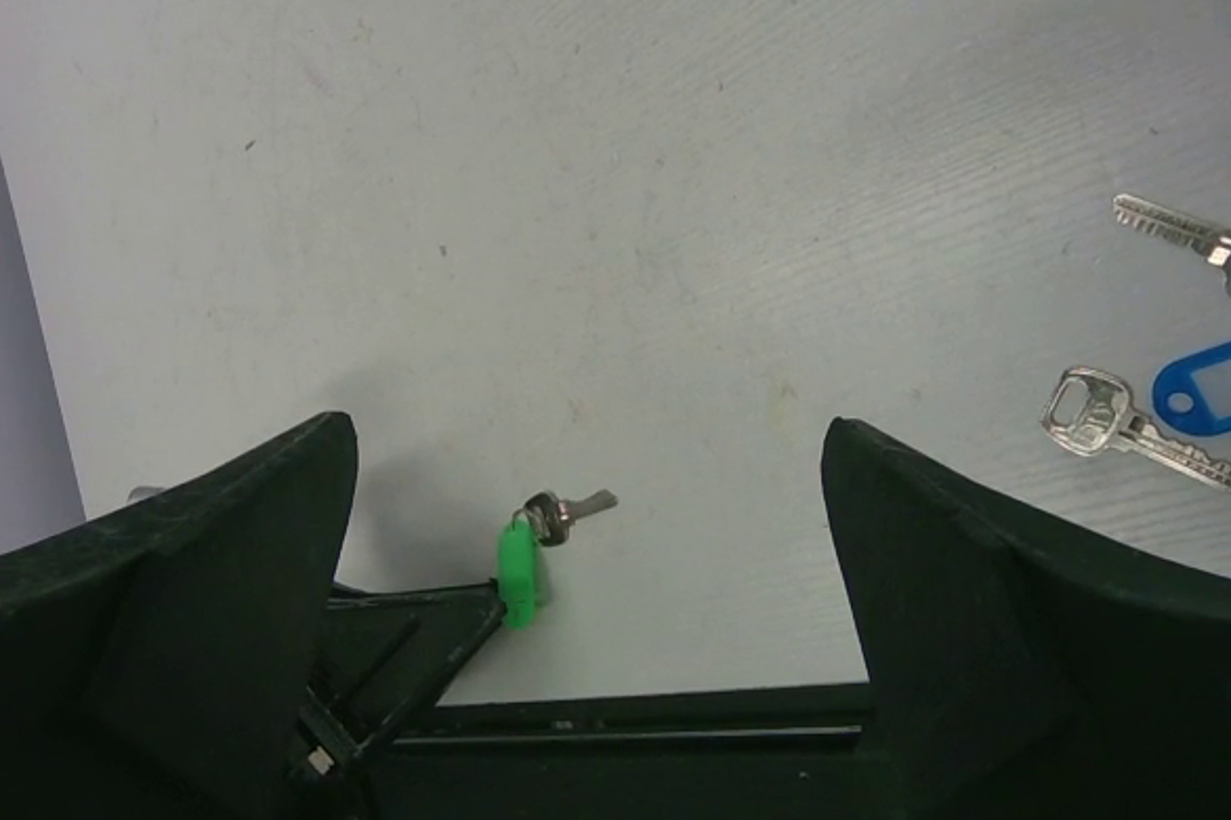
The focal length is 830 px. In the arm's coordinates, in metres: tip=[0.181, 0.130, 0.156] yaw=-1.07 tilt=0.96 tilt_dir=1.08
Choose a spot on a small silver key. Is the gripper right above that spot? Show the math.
Small silver key: pixel (1106, 421)
Where the gripper would land: (893, 343)
Gap right in the picture ≈ 0.063 m
Gap up in the picture ≈ -0.018 m
Picture right, in the arm's axes = (cos(yaw), sin(yaw)) = (cos(-1.07), sin(-1.07)) = (0.480, -0.877)
Picture up, in the arm's axes = (-sin(yaw), cos(yaw)) = (0.877, 0.480)
Move = gap right * picture right + gap up * picture up = 0.063 * (0.480, -0.877) + (-0.018) * (0.877, 0.480) = (0.014, -0.064) m
Goal = tip + move = (0.181, 0.130) + (0.014, -0.064) = (0.195, 0.066) m
Distance to move = sqrt(0.014^2 + (-0.064)^2) = 0.066 m
Lined up (within 0.02 m)? 0.066 >= 0.02, so no
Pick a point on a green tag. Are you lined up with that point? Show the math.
Green tag: pixel (517, 551)
Where the gripper would land: (893, 343)
Gap right in the picture ≈ -0.167 m
Gap up in the picture ≈ -0.111 m
Picture right, in the arm's axes = (cos(yaw), sin(yaw)) = (cos(-1.07), sin(-1.07)) = (0.480, -0.877)
Picture up, in the arm's axes = (-sin(yaw), cos(yaw)) = (0.877, 0.480)
Move = gap right * picture right + gap up * picture up = -0.167 * (0.480, -0.877) + (-0.111) * (0.877, 0.480) = (-0.178, 0.093) m
Goal = tip + move = (0.181, 0.130) + (-0.178, 0.093) = (0.003, 0.223) m
Distance to move = sqrt((-0.178)^2 + 0.093^2) = 0.201 m
Lined up (within 0.02 m)? 0.201 >= 0.02, so no
